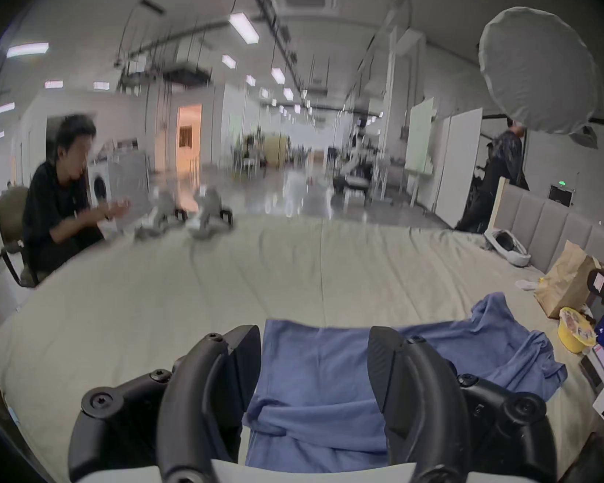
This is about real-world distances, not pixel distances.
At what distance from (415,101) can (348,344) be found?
6507 mm

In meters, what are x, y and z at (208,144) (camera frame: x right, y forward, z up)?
(-3.059, 5.887, 3.127)

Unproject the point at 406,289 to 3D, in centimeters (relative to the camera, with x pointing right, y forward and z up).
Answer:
(27.7, 50.3, -13.0)

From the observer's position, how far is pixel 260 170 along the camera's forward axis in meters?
5.891

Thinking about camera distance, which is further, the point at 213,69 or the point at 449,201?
the point at 213,69

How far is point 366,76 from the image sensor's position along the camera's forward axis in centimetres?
527.6

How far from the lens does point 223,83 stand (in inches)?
202.01

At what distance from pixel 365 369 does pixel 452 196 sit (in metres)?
3.225

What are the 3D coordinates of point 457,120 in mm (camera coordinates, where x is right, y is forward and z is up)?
(2362, 2242, 1881)

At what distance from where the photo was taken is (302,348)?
33.2cm

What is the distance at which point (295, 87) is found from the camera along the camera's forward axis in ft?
19.123

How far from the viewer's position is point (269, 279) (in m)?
0.518

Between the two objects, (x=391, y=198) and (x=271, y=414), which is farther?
(x=391, y=198)

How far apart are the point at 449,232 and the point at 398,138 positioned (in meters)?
5.068

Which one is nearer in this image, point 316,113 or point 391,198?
point 391,198

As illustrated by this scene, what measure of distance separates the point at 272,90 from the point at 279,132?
5.144 ft

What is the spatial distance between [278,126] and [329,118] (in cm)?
170.0

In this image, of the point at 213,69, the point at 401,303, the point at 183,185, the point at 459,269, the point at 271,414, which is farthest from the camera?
the point at 213,69

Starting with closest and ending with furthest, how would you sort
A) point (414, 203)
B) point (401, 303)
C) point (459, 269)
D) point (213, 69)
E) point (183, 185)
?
point (401, 303)
point (459, 269)
point (414, 203)
point (183, 185)
point (213, 69)

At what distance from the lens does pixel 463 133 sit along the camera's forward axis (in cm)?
213.2

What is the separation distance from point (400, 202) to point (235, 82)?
21.770ft

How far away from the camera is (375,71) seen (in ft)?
16.272

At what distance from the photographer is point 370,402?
0.751 ft
